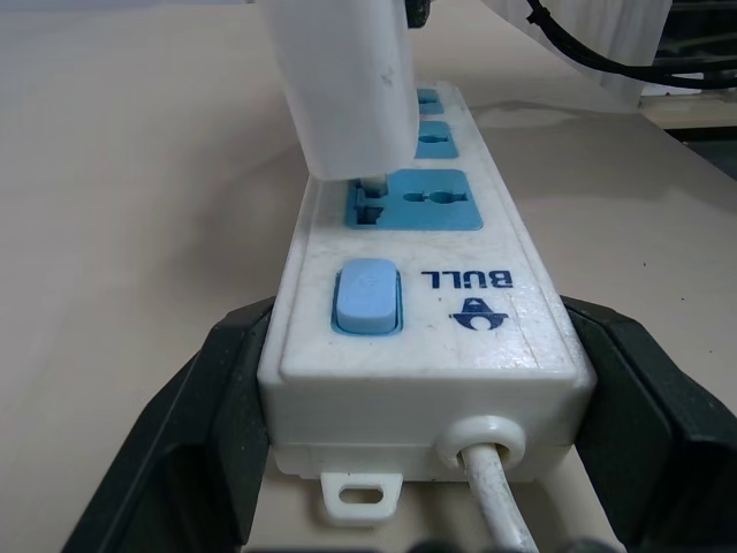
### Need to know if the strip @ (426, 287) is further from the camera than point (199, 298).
no

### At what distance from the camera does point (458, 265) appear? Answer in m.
about 0.096 m

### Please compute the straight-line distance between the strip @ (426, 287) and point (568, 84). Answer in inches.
about 10.5 in

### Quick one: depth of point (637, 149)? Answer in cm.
about 21.5 cm

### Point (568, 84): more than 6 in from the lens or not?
yes

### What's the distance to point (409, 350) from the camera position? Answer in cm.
about 7.8 cm

